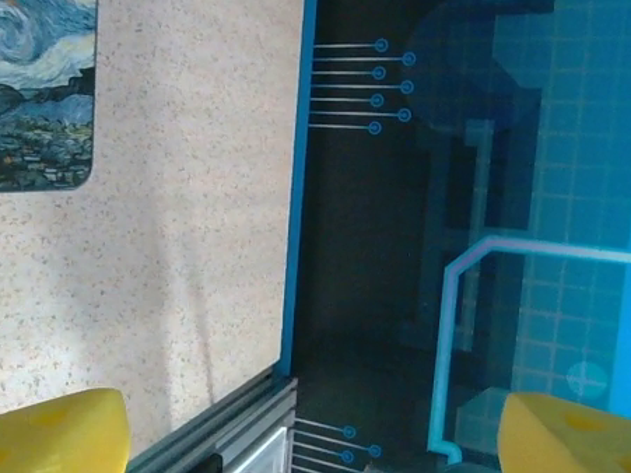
Does the spot at pixel (585, 391) sit beyond the 90 cm mark from the camera? Answer yes or no. -> no
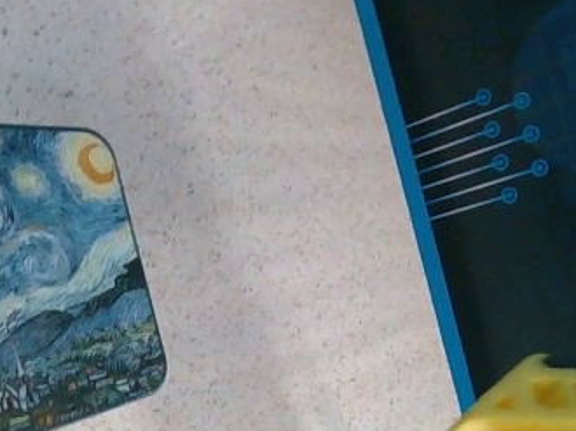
Does the spot at pixel (243, 81) sit beyond the 30 cm mark from the camera? Answer yes or no. -> yes
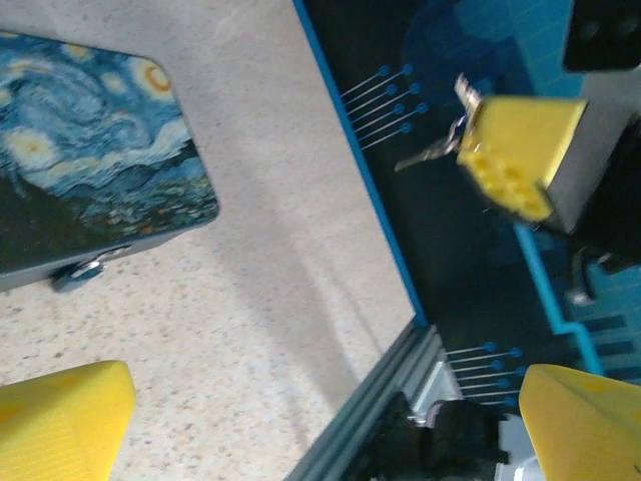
Does the spot at pixel (158, 31) sit beyond the 95 cm mark from the camera? Answer yes or no. -> no
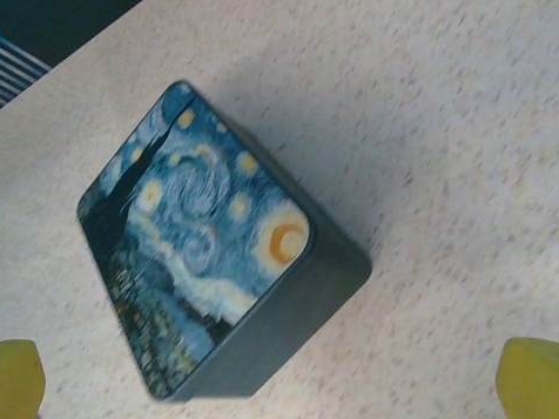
Does the spot at pixel (504, 124) sit beyond the 56 cm mark from the camera? Answer yes or no. -> no
